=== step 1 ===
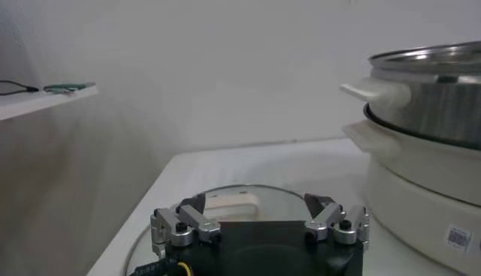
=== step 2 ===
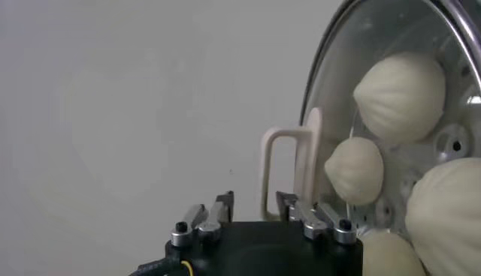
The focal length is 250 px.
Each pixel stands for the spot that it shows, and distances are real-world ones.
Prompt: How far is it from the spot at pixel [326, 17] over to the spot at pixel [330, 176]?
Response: 39 cm

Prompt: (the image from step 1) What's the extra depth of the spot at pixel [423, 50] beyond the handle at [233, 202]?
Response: 8 cm

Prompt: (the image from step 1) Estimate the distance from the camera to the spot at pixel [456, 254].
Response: 24 cm

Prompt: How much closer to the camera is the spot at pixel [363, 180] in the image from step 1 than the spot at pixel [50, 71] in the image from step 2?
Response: 8 cm

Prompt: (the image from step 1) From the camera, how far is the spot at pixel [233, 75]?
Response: 60 cm

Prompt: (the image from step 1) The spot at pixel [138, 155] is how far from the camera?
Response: 69 cm

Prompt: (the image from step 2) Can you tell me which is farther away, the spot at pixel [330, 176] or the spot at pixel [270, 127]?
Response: the spot at pixel [270, 127]

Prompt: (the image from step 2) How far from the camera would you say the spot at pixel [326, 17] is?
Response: 52 cm

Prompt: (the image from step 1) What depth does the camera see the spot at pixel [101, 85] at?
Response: 62 cm

